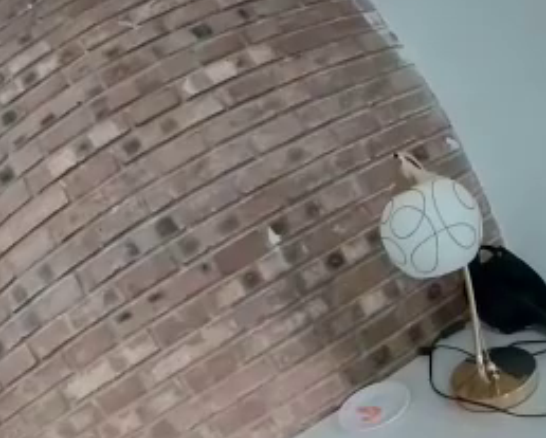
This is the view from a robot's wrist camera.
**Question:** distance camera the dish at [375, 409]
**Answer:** 52.6 cm

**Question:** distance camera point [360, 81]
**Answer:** 75.3 cm

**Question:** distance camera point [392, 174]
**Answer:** 72.2 cm

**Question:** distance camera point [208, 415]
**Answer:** 55.7 cm

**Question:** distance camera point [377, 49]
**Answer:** 78.1 cm

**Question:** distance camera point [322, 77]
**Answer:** 73.8 cm

